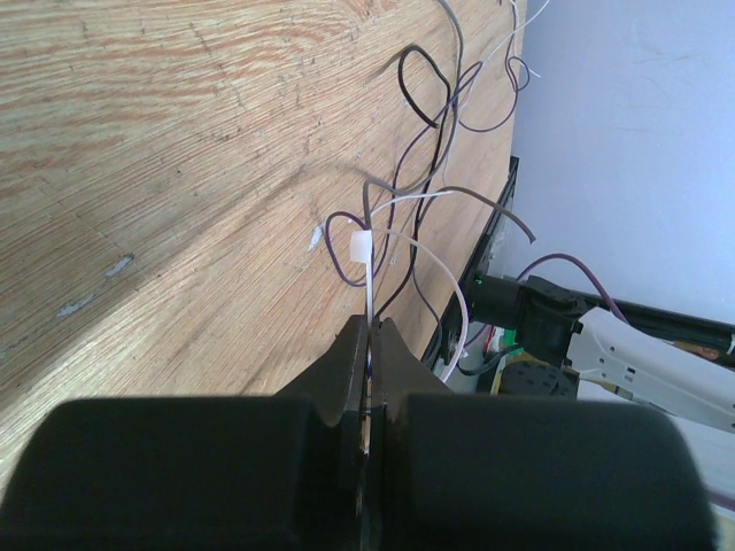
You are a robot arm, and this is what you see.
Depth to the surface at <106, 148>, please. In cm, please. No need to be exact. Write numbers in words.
Eleven centimetres.
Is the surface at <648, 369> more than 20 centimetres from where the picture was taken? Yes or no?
Yes.
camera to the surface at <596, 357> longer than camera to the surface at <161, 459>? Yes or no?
Yes.
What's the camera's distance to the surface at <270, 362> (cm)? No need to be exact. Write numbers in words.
Twenty-one centimetres.
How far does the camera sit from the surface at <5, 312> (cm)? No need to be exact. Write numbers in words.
Ten centimetres.
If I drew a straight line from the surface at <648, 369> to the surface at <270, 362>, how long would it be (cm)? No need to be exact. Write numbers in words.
Thirty-nine centimetres.
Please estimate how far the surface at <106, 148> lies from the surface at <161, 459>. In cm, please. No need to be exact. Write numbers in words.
Eleven centimetres.
